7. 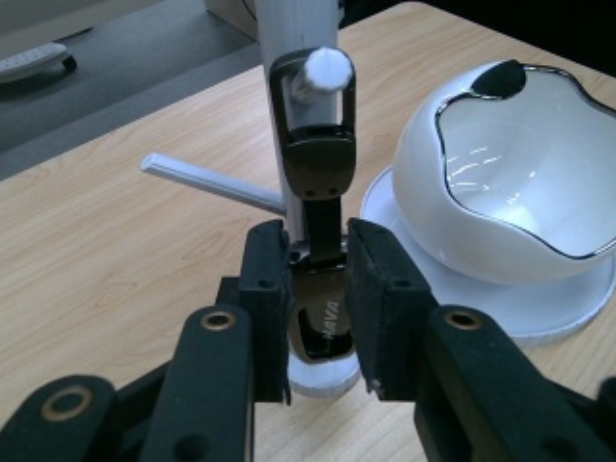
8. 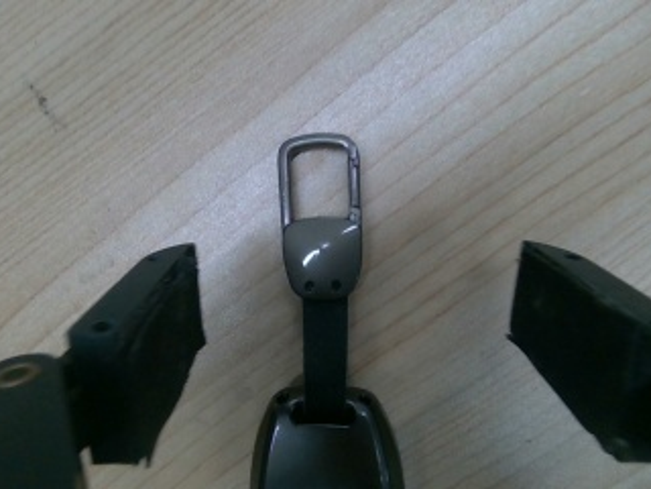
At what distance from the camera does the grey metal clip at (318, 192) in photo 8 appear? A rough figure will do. 5 inches.
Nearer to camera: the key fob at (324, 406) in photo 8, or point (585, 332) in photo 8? Point (585, 332) in photo 8.
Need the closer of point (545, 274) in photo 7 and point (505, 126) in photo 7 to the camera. Point (545, 274) in photo 7.
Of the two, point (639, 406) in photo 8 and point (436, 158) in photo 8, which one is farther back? Point (436, 158) in photo 8.
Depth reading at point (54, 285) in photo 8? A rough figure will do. 5 inches.
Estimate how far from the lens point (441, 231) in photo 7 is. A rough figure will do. 9 inches.
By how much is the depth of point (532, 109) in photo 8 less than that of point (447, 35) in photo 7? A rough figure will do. 15 inches.
